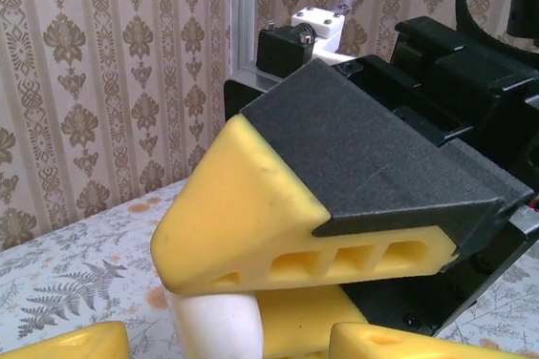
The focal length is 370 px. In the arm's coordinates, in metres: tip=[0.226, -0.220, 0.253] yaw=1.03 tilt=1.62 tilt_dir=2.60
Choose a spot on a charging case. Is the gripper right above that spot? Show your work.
Charging case: at (216, 338)
Spot straight below the gripper: (244, 336)
Offset right in the image ≈ -0.007 m
Offset up in the image ≈ -0.010 m
Image right, in the arm's axes = (cos(yaw), sin(yaw)) = (cos(1.03), sin(1.03)) = (0.515, 0.857)
Image up, in the arm's axes = (-sin(yaw), cos(yaw)) = (-0.857, 0.515)
Move = offset right × image right + offset up × image up = -0.007 × (0.515, 0.857) + (-0.010) × (-0.857, 0.515) = (0.005, -0.011) m
Goal = tip + move = (0.226, -0.220) + (0.005, -0.011) = (0.231, -0.231) m
Length of the move = √(0.005² + (-0.011)²) = 0.012 m
Lined up (within 0.02 m)? 0.012 < 0.02, so yes
